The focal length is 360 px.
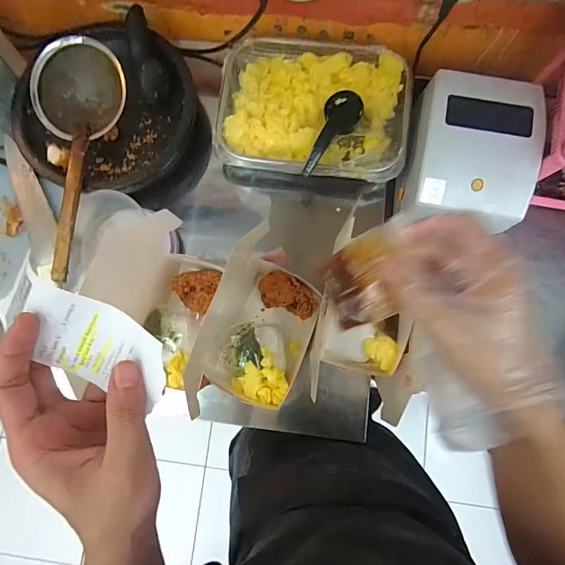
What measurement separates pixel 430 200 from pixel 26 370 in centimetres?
53.3

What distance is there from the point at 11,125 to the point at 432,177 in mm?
674

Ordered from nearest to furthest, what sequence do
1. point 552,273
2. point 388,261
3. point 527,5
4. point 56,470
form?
point 56,470, point 388,261, point 527,5, point 552,273

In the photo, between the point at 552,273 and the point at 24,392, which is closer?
the point at 24,392

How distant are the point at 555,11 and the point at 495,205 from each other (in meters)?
0.293

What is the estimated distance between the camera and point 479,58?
2.073 ft

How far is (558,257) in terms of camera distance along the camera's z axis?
66.9 centimetres

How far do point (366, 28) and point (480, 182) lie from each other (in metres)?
0.329

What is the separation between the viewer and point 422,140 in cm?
54.7

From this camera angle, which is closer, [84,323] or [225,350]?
[84,323]

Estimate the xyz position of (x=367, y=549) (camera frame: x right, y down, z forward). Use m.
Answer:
(0.062, 0.196, 0.265)

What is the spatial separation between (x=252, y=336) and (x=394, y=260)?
310mm

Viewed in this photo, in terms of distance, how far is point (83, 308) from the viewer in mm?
223

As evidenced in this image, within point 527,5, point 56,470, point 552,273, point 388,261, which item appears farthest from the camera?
point 552,273

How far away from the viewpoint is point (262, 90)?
1.930ft

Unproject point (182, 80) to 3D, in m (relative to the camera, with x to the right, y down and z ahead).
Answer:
(-0.161, -0.327, 0.584)

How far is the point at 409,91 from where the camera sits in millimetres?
566

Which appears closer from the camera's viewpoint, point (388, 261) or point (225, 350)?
point (388, 261)

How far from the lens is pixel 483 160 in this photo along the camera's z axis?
528mm

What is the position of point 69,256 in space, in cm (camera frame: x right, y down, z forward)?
(-31.5, -3.8, 53.4)

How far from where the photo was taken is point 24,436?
0.685 feet

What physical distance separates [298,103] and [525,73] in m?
0.416

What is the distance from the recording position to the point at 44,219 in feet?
1.976
